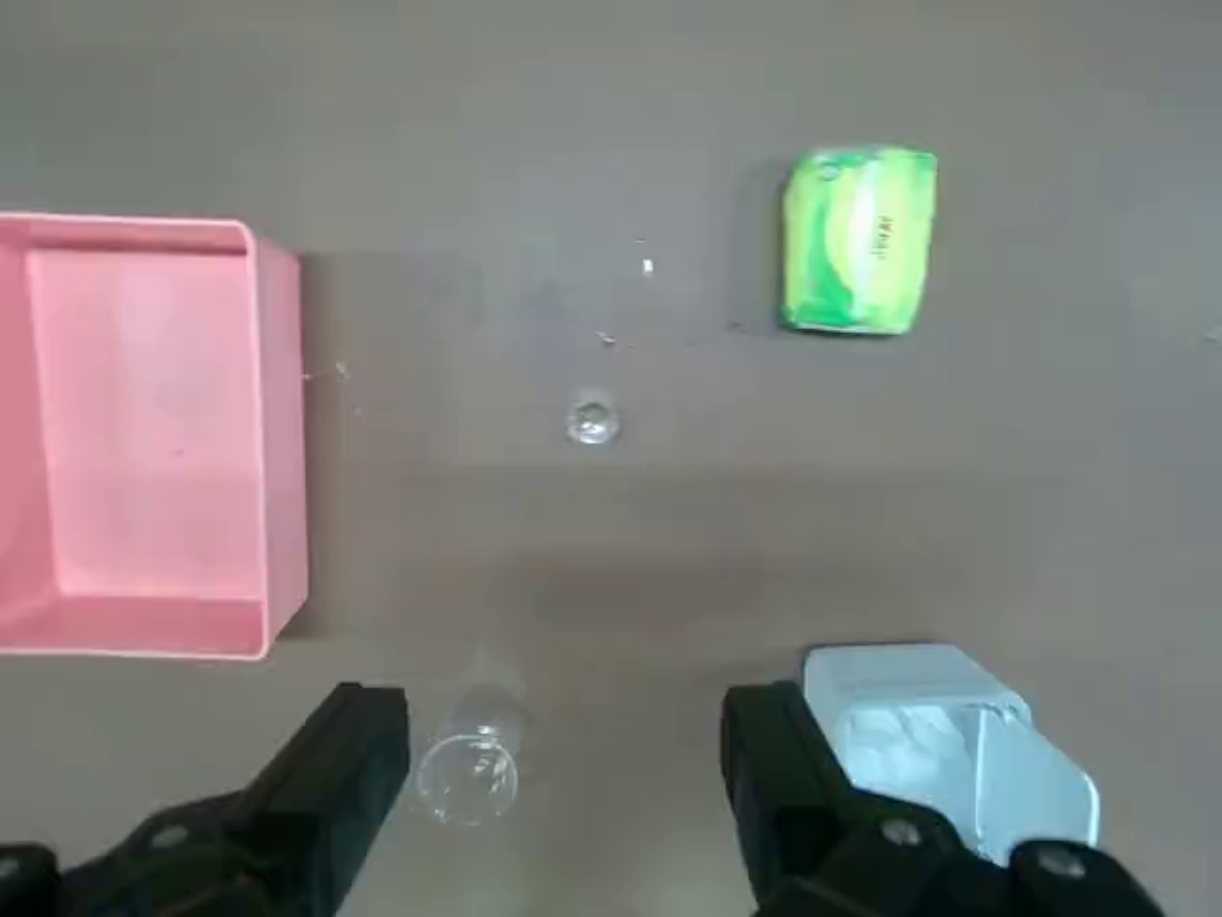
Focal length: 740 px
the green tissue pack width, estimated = 10.9 cm.
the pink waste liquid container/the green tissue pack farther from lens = The pink waste liquid container.
